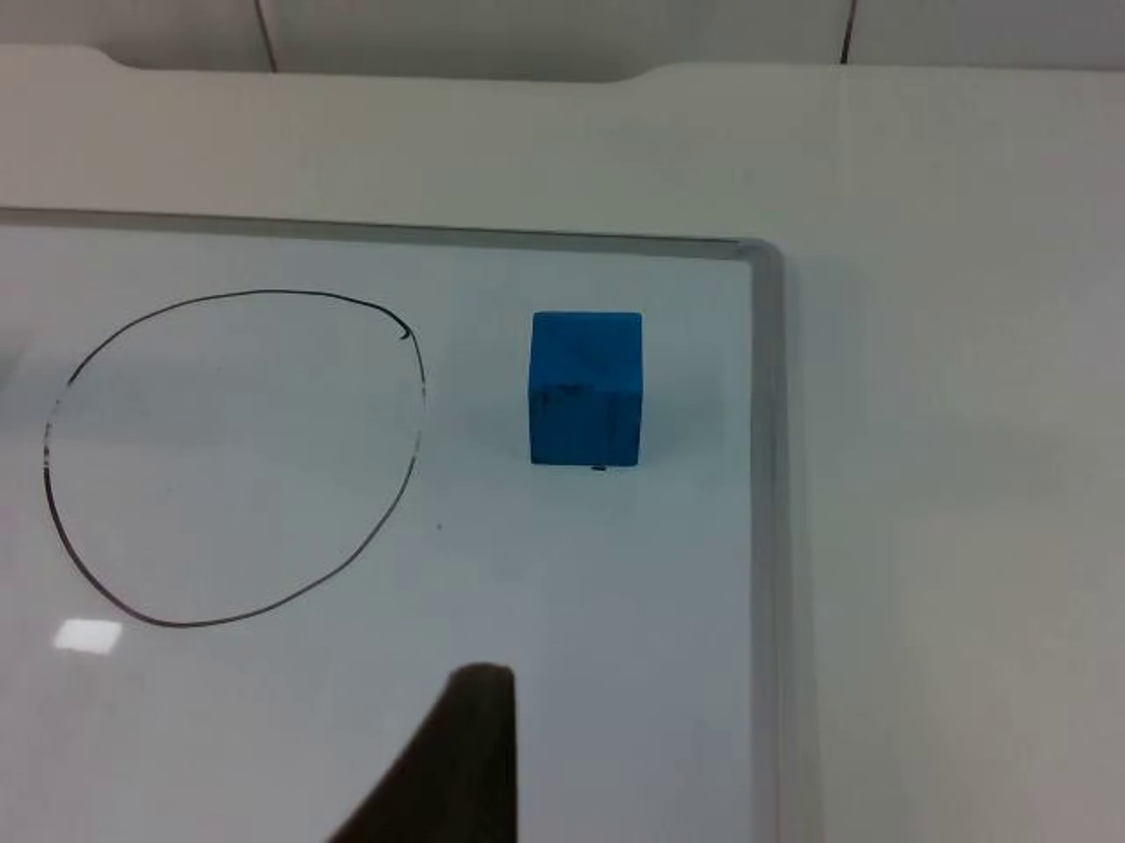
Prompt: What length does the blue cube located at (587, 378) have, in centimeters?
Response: 6.9 cm

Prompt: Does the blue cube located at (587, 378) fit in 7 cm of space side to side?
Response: yes

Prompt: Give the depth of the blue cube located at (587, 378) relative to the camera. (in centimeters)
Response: 45.7 cm

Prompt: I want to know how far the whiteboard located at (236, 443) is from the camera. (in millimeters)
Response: 510 mm

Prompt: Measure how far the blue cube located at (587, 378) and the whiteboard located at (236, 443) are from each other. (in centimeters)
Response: 17.6 cm

